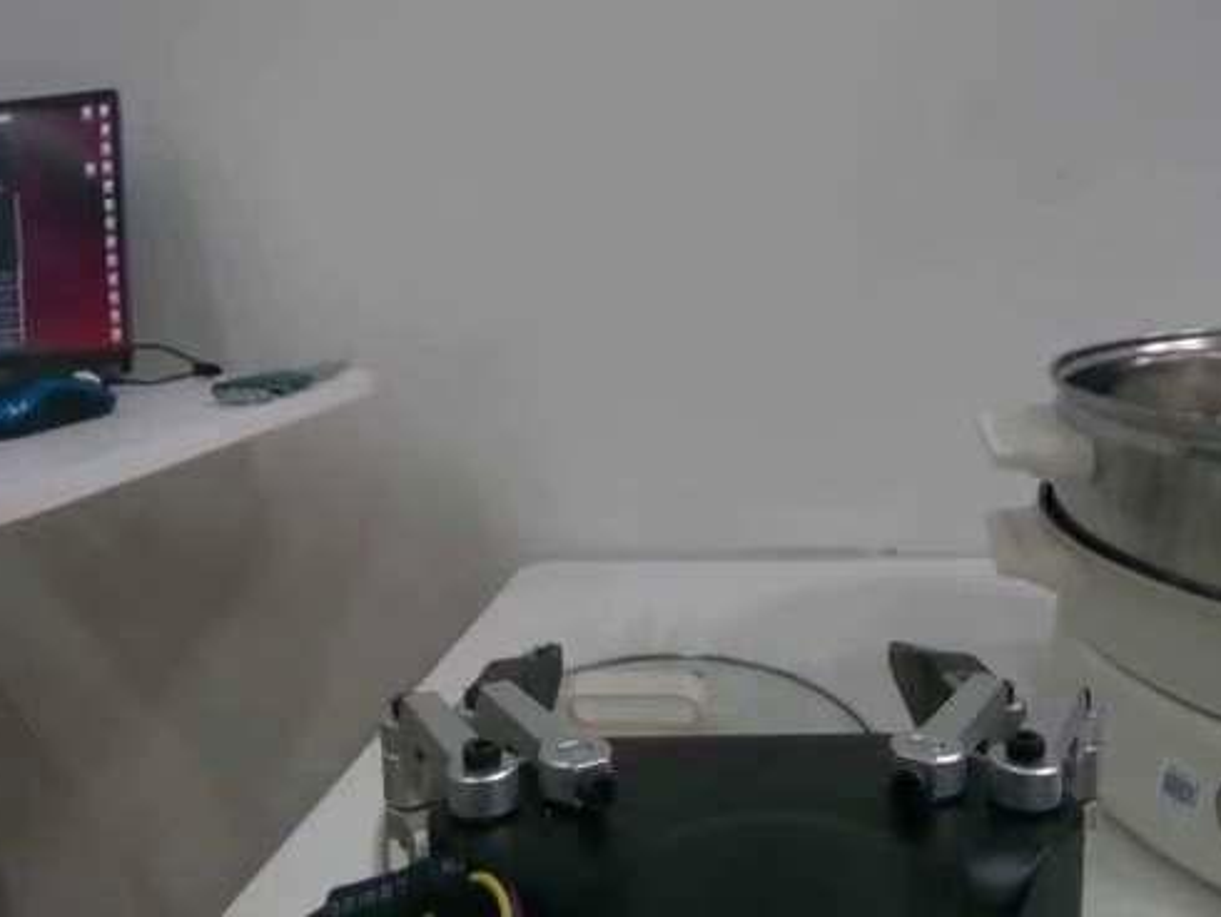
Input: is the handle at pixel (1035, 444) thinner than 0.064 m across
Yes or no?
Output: yes
